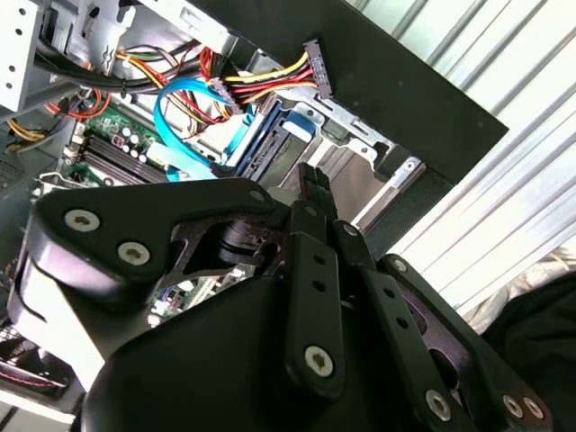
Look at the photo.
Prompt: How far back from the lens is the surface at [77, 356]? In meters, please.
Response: 0.069

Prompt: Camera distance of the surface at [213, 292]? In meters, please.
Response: 0.446

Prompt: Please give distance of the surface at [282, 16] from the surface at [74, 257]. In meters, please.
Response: 0.129

